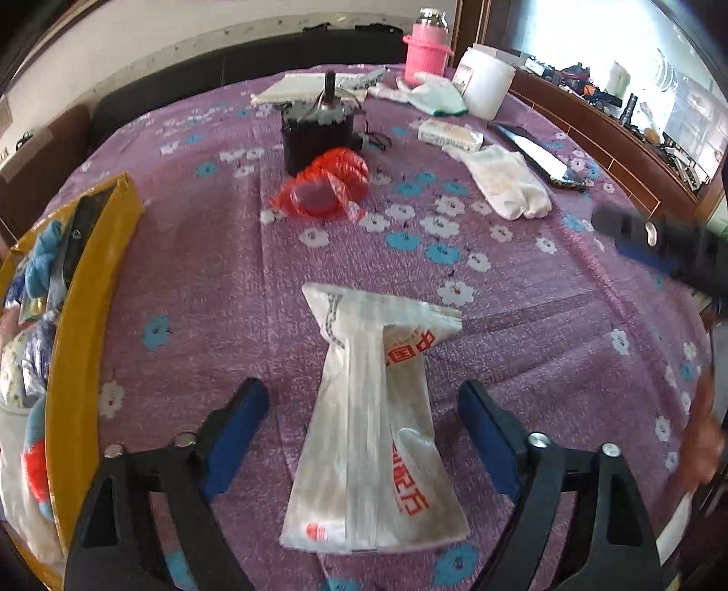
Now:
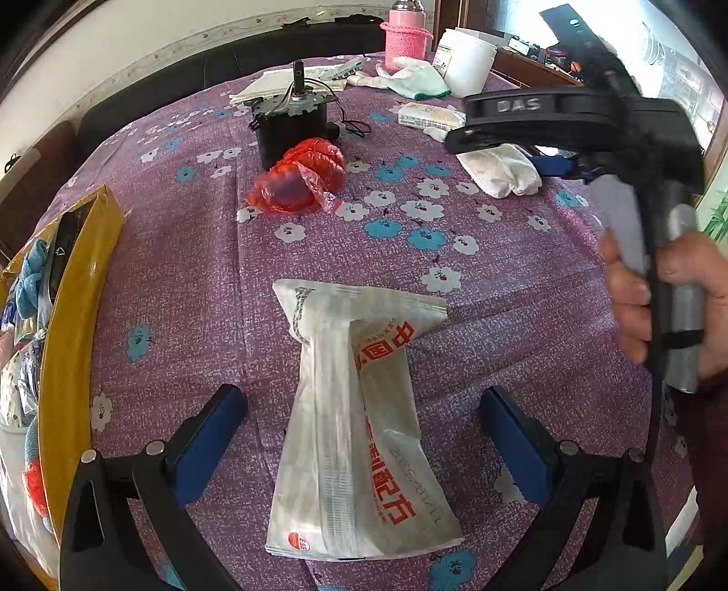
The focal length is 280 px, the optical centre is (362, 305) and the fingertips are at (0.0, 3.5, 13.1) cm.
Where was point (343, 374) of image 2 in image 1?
[376, 374]
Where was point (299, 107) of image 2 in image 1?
[328, 116]
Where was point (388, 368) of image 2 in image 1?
[407, 372]
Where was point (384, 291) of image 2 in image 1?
[407, 301]
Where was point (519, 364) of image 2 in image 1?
[524, 375]
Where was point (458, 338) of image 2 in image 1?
[470, 348]
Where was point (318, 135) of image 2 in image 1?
[345, 145]
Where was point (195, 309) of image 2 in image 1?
[218, 304]
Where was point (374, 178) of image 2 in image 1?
[395, 192]
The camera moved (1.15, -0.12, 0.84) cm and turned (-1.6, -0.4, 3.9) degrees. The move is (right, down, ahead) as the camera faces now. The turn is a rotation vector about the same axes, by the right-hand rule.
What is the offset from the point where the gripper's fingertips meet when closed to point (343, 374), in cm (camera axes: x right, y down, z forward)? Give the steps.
Match in image 1: (376, 374)
Lens distortion: small
With the camera's turn undone = (376, 374) rotated by (1.6, 0.4, -3.9) degrees = (382, 365)
Parallax in x = 382 - 343 = 39 px
Pixels from centre = 382 - 362 = 20 px
Depth = (focal length * move right - pixels from centre * move ahead) / parallax = (280 * 1.15 - 20 * 0.84) / 39 = (322 - 16.8) / 39 = 305.2 / 39 = 7.8 cm
Right of the camera = (x - centre x) * depth / focal length = (343 - 362) * 7.8 / 280 = -0.5 cm
Down from the camera = (y - centre y) * depth / focal length = (374 - 305) * 7.8 / 280 = 1.9 cm
Offset = (right, down, depth) - fingertips = (-0.5, 1.9, 7.8) - (0.0, 3.5, 13.1) = (-0.5, -1.6, -5.3) cm
Between the fingers? no
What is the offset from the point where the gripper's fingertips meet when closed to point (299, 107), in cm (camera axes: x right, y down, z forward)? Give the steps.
Match in image 1: (328, 116)
Lens distortion: too large to triangulate
Estimated depth ≈ 15.9 cm
Right of the camera ≈ -4.5 cm
Down from the camera ≈ -14.1 cm
Offset = (right, down, depth) - fingertips = (-4.5, -14.1, 15.9) - (0.0, 3.5, 13.1) = (-4.5, -17.6, 2.8) cm
Between the fingers? no
